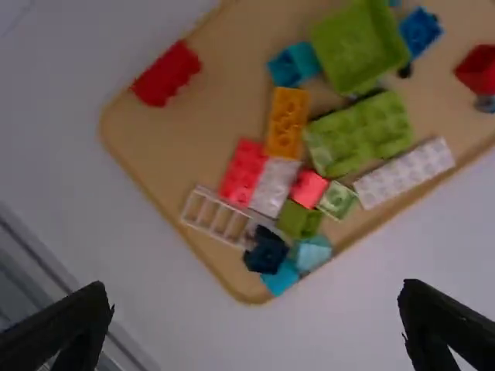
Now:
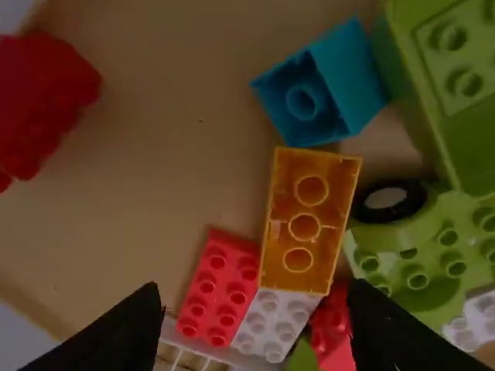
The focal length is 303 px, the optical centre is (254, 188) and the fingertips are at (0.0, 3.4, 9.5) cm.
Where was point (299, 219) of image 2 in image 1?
[285, 121]
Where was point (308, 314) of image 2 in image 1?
[290, 183]
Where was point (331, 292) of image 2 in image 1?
[301, 169]
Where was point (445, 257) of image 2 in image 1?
[349, 141]
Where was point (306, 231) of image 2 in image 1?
[288, 127]
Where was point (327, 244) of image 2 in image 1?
[297, 134]
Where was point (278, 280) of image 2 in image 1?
[275, 153]
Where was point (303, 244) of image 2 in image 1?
[287, 133]
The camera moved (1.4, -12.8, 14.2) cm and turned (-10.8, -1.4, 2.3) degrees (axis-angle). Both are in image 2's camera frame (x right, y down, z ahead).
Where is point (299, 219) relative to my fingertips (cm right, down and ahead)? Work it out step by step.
Same point in image 1: (285, 121)
Lens distortion: small
With the camera's turn undone = (285, 121) rotated by (10.8, 1.4, -2.3) degrees = (291, 56)
Parallax in y = 56 − 219 = -163 px
Pixels from centre = 56 − 188 = -132 px
Depth = (focal length × move down − pixels from centre × move ahead) ÷ parallax = (303 × (-12.8) − (-132) × 14.2) ÷ (-163) = (-3878.4 − (-1874.4)) ÷ (-163) = -2004 ÷ (-163) = 12.3 cm
Right of the camera = (x − centre x) × depth ÷ focal length = (299 − 254) × 12.3 ÷ 303 = 1.8 cm
Down from the camera = (y − centre y) × depth ÷ focal length = (219 − 188) × 12.3 ÷ 303 = 1.3 cm
From the fingertips = (right, down, depth) − fingertips = (1.8, 1.3, 12.3) − (0.0, 3.4, 9.5) = (1.8, -2.1, 2.8) cm
If I closed now, would that point be between the fingertips? no
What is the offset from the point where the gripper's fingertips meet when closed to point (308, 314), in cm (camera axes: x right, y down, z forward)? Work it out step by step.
Same point in image 1: (290, 183)
Lens distortion: small
With the camera's turn undone = (290, 183) rotated by (10.8, 1.4, -2.3) degrees = (297, 123)
Parallax in y = 123 − 314 = -191 px
Pixels from centre = 123 − 188 = -65 px
Depth = (focal length × move down − pixels from centre × move ahead) ÷ parallax = (303 × (-12.8) − (-65) × 14.2) ÷ (-191) = (-3878.4 − (-923)) ÷ (-191) = -2955.4 ÷ (-191) = 15.5 cm
Right of the camera = (x − centre x) × depth ÷ focal length = (308 − 254) × 15.5 ÷ 303 = 2.8 cm
Down from the camera = (y − centre y) × depth ÷ focal length = (314 − 188) × 15.5 ÷ 303 = 6.4 cm
From the fingertips = (right, down, depth) − fingertips = (2.8, 6.4, 15.5) − (0.0, 3.4, 9.5) = (2.8, 3.0, 6.0) cm
If I closed now, would that point be between the fingertips? no
